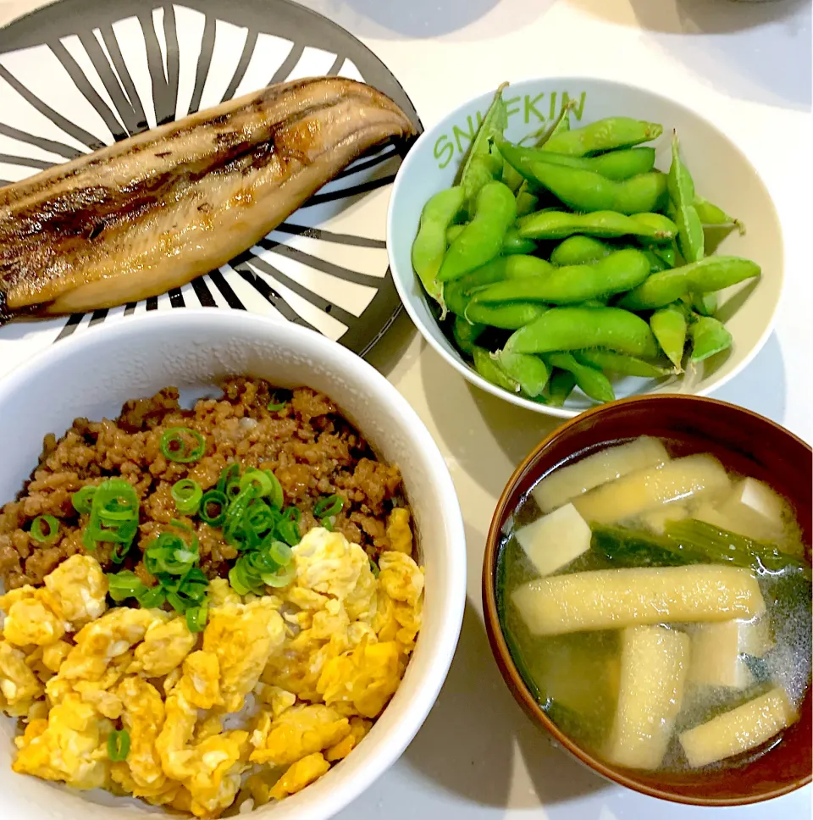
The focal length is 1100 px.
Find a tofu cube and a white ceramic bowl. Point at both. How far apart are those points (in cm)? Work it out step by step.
Tofu cube: pixel (555, 539), depth ≈ 32.8 cm
White ceramic bowl: pixel (597, 104), depth ≈ 37.2 cm
Difference across the image ≈ 14.4 cm
Depth difference = 37.2 − 32.8 = 4.4 cm
Distance = √(difference across the image² + depth difference²) = √(14.4² + 4.4²) = 15.1 cm
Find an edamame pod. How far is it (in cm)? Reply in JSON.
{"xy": [573, 282], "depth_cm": 34.2}
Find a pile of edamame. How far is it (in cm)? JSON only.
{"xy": [574, 259], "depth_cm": 35.2}
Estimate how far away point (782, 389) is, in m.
0.380
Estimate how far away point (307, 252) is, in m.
0.376
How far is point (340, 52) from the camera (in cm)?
39.9
